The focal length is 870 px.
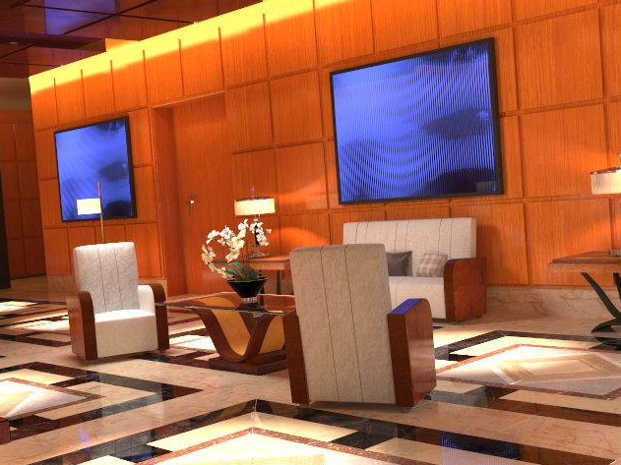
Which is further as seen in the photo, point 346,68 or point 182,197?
point 182,197

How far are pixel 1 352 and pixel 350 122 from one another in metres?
4.30

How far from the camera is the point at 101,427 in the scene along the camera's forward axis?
4988mm

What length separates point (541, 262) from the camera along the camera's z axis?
8098 millimetres

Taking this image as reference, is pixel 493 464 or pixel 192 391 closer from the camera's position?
pixel 493 464

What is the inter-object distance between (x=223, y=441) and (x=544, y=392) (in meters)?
1.94

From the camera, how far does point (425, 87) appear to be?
8.74m

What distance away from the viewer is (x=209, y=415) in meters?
5.13

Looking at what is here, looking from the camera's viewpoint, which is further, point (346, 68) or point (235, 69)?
point (235, 69)

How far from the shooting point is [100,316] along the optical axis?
722cm

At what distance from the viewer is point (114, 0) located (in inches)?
328

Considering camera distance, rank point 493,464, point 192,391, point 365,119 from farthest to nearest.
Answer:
point 365,119, point 192,391, point 493,464

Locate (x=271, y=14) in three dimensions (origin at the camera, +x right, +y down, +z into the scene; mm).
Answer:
(-463, -2543, 10177)

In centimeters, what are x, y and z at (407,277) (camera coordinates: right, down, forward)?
(93, 43, 845)

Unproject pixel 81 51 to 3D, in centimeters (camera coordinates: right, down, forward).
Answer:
(-288, -227, 1078)

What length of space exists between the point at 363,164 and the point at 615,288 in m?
2.89

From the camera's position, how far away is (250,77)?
10.5 metres

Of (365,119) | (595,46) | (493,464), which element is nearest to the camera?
(493,464)

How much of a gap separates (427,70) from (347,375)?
178 inches

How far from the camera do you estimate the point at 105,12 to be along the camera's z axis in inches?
346

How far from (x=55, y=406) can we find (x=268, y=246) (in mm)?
5154

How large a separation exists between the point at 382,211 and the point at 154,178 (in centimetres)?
402

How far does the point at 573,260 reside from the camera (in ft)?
22.9
